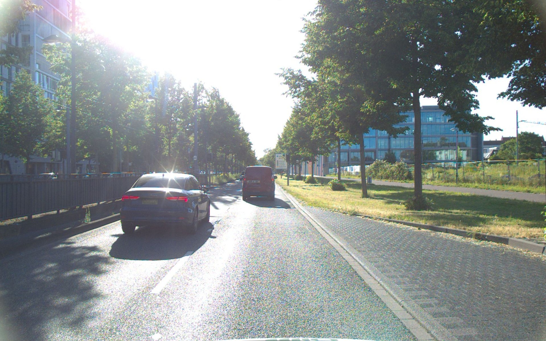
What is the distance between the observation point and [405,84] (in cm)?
1616

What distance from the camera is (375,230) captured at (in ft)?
38.1

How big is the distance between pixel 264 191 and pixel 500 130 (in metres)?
11.3

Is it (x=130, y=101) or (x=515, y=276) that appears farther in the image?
(x=130, y=101)

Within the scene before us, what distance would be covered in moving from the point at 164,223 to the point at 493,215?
10.2 meters

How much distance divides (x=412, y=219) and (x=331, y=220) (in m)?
2.75

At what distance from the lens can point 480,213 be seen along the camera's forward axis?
15061mm

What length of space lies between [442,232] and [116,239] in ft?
24.5

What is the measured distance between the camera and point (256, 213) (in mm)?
17319

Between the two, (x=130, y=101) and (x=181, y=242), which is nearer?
(x=181, y=242)

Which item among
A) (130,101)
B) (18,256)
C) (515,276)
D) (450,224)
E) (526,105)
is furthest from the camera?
(130,101)

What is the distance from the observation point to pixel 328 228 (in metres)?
12.4

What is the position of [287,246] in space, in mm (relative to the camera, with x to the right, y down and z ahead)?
(220, 1569, 9597)

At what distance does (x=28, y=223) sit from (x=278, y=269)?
6053 millimetres

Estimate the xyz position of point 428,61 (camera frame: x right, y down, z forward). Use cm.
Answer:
(571, -382, 1728)

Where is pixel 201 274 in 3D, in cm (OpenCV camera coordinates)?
(-116, 154, 696)

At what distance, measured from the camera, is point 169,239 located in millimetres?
10492

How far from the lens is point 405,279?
651 cm

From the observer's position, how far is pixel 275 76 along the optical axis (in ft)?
93.5

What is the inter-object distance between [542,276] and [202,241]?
6.55 m

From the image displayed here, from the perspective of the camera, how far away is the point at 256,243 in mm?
9914

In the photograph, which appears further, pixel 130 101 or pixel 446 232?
pixel 130 101

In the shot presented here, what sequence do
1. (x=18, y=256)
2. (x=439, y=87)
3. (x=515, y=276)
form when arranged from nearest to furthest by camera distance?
(x=515, y=276) < (x=18, y=256) < (x=439, y=87)
